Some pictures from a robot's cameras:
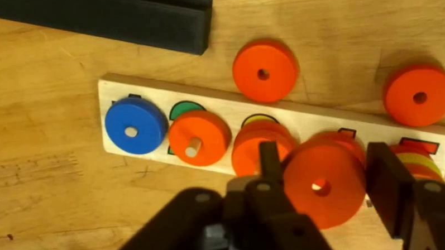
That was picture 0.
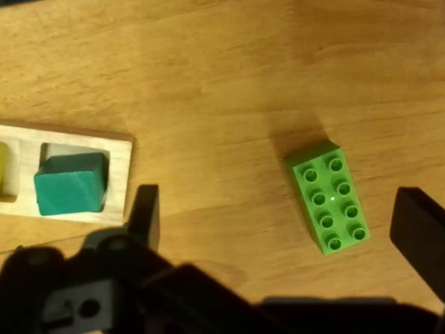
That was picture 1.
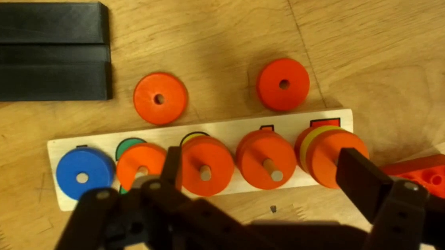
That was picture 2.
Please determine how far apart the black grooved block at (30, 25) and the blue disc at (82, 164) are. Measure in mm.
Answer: 96 mm.
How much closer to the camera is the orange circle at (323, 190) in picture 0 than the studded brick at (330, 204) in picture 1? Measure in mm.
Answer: 95 mm.
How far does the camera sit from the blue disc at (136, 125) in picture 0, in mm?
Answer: 248 mm.
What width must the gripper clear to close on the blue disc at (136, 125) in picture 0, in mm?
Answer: 38 mm.
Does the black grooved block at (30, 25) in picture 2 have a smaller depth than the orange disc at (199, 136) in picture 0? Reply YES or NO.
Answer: YES.
